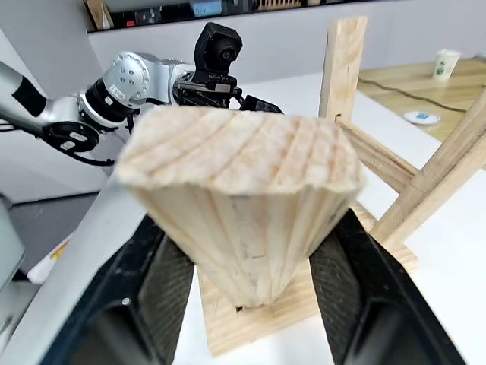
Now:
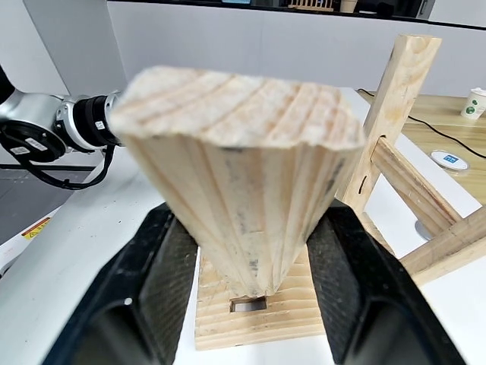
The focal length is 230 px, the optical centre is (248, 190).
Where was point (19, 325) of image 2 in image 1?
[69, 300]
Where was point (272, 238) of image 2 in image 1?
on the gripper
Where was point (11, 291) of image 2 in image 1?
[58, 279]
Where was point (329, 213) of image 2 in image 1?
on the gripper
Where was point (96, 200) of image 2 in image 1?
[113, 202]
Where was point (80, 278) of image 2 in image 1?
hidden
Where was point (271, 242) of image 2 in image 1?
on the gripper
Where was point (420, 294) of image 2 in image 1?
on the gripper
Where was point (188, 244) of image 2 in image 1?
on the gripper
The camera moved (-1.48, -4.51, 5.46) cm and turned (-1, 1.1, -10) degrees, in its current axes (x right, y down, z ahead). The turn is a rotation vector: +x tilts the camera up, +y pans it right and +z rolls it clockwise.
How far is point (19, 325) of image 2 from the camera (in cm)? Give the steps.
In image 1: (69, 300)
Lens distortion: small
Without the rotation = (69, 300) rotated by (1, -1.1, 10) degrees = (47, 264)
Disparity in y = 264 - 325 = -61 px
Pixels from centre = 264 - 190 = 74 px
Depth = (focal length * move down - pixels from centre * move ahead) / disparity = (230 * (-4.51) - 74 * 5.46) / (-61) = (-1037.3 - 404.04) / (-61) = -1441.34 / (-61) = 23.6 cm
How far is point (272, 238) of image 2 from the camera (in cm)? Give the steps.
In image 1: it moves with the camera, so can't triangulate
Estimated depth: about 7.2 cm
